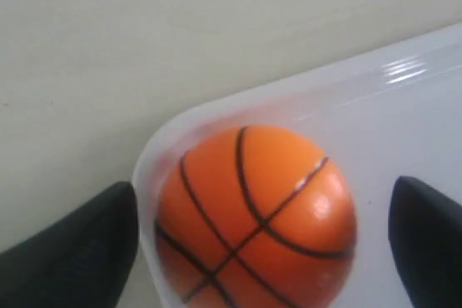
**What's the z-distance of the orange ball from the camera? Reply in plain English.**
The distance between the lens and the orange ball is 3.8 inches.

